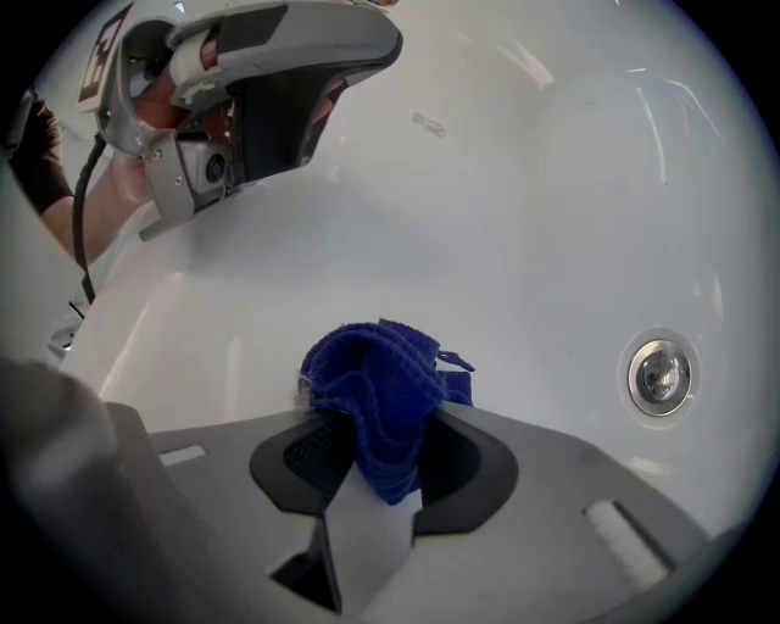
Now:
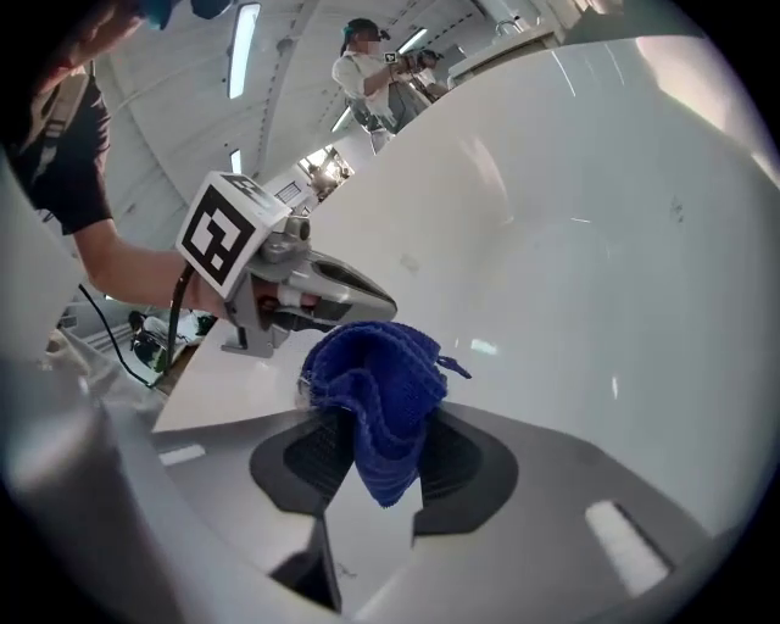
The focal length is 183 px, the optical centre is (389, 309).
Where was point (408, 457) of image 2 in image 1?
on the gripper
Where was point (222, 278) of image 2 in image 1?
moved
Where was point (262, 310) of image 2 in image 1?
moved
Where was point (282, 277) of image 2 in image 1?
moved
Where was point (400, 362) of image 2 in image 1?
on the gripper
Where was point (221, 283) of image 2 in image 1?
moved
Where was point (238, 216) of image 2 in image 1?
moved
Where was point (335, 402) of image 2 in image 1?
on the gripper
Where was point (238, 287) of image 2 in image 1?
moved
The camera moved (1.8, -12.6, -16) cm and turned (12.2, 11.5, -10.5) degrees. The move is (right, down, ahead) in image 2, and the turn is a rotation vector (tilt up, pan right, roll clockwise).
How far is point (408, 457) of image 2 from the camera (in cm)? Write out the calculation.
Match in image 1: it moves with the camera, so can't triangulate
Estimated depth ≈ 7.8 cm
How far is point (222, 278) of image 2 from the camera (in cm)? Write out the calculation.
Match in image 1: it moved, so can't triangulate
Estimated depth ≈ 10.3 cm
